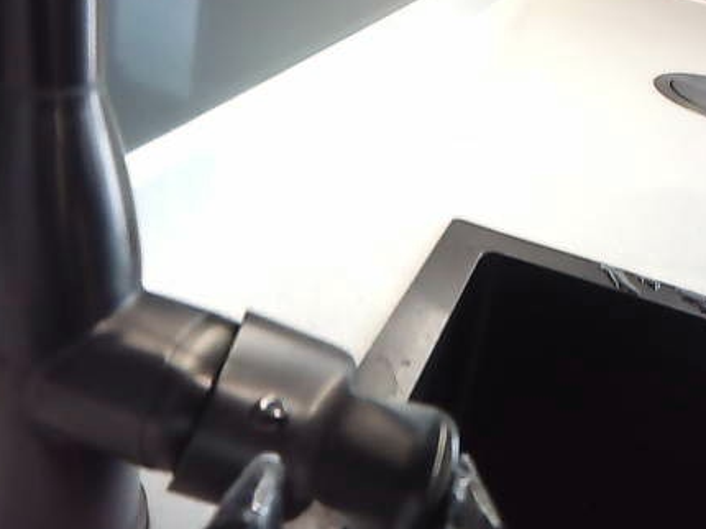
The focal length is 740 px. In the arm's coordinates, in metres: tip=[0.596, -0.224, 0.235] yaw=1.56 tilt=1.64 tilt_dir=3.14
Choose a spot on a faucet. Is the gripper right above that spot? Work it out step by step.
Faucet: pixel (94, 377)
Where the gripper would land: below the picture
Offset right in the picture ~ -0.063 m
Offset up in the picture ~ 0.061 m
Picture right, in the arm's axes = (cos(yaw), sin(yaw)) = (cos(1.56), sin(1.56)) = (0.011, 1.000)
Picture up, in the arm's axes = (-sin(yaw), cos(yaw)) = (-1.000, 0.011)
Move = offset right * picture right + offset up * picture up = -0.063 * (0.011, 1.000) + 0.061 * (-1.000, 0.011) = (-0.062, -0.062) m
Target = tip + move = (0.596, -0.224) + (-0.062, -0.062) = (0.534, -0.286) m
Length of the move = sqrt((-0.062)**2 + (-0.062)**2) = 0.088 m
Lined up (within 0.02 m)? 0.088 >= 0.02, so no
